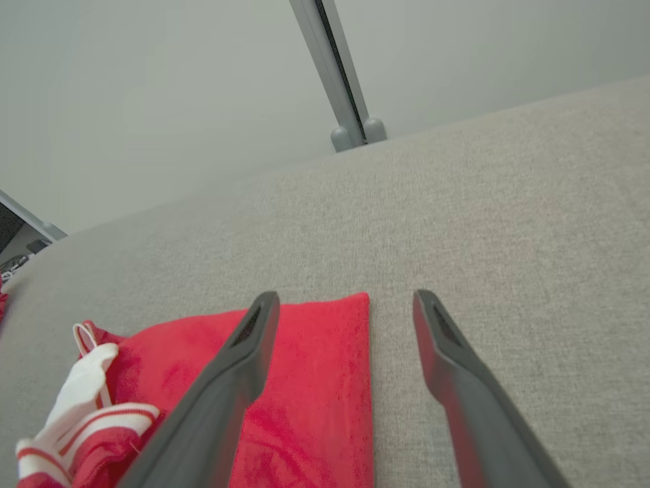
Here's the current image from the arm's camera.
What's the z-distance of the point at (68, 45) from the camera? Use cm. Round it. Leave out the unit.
62

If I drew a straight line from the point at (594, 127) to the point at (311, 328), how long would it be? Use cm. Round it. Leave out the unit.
28

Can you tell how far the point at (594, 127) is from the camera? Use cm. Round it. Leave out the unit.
26

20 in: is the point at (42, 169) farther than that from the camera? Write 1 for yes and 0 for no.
1

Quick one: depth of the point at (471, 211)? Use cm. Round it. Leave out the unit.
24

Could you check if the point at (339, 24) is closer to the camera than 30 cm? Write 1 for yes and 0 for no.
0

